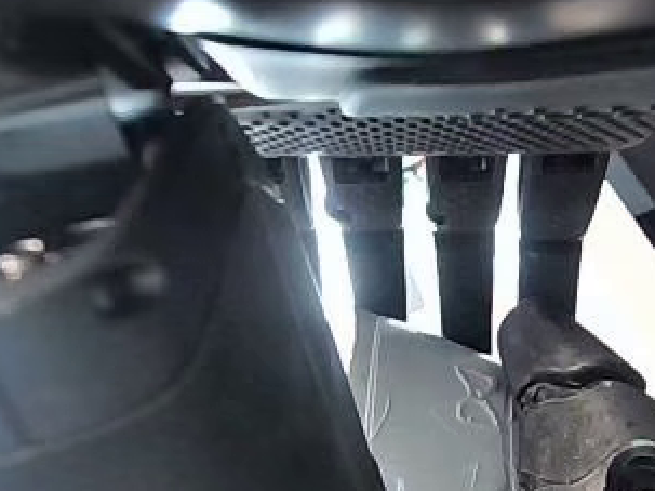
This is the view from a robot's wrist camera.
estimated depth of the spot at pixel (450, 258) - 13.8 cm.
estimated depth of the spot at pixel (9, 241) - 6.0 cm.
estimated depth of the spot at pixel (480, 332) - 14.2 cm.
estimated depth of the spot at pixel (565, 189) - 12.7 cm.
